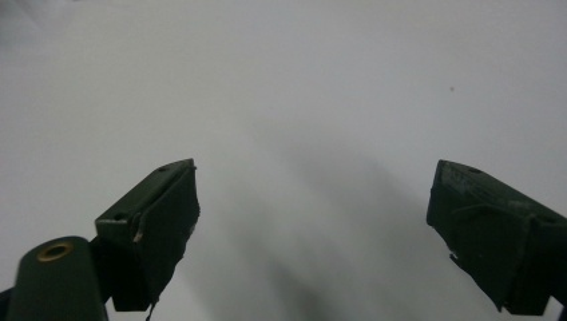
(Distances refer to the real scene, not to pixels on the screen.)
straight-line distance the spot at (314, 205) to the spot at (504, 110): 139 millimeters
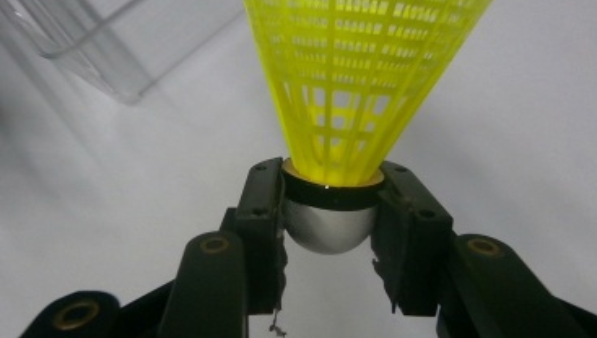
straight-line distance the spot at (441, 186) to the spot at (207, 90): 173 millimeters
